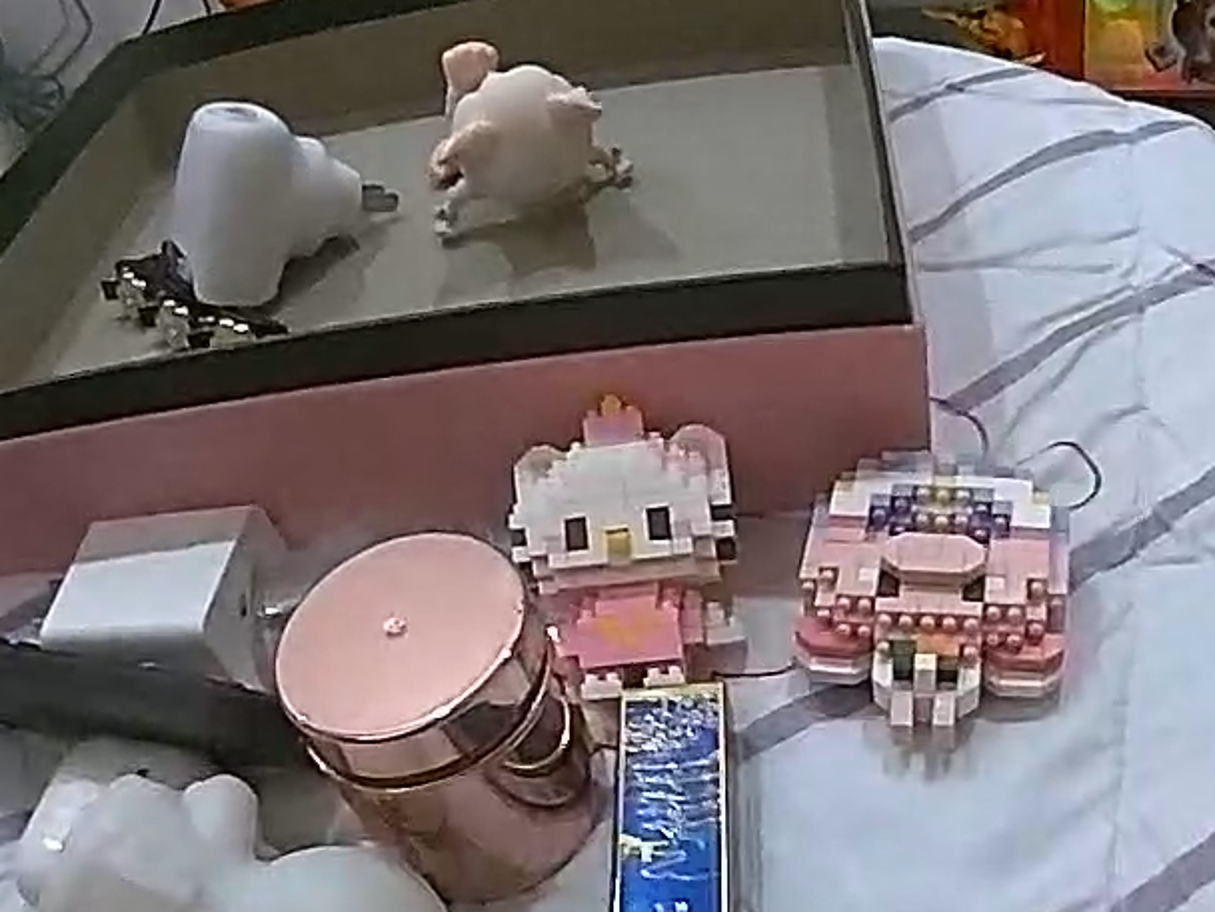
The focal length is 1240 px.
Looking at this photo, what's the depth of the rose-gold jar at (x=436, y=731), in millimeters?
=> 186
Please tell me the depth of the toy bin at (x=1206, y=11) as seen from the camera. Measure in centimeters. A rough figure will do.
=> 84
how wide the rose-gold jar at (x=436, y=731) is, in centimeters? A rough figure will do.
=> 4
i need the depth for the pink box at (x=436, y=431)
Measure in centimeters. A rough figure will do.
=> 25
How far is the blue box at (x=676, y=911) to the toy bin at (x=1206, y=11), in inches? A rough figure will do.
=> 38
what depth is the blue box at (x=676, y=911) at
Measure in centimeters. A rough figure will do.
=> 19
